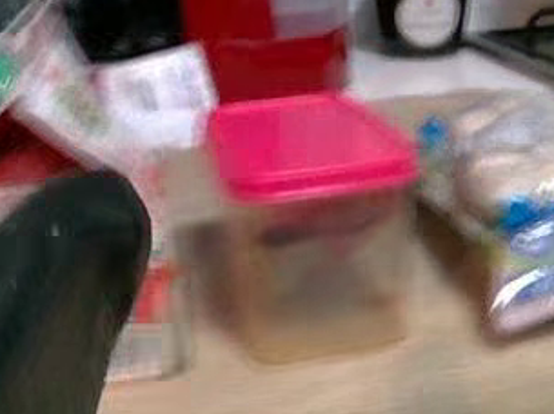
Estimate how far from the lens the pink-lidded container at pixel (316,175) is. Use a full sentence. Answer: The distance from the camera to the pink-lidded container at pixel (316,175) is 21.8 cm.
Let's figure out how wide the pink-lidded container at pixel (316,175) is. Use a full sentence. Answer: Side to side, the width of the pink-lidded container at pixel (316,175) is about 5.6 cm.
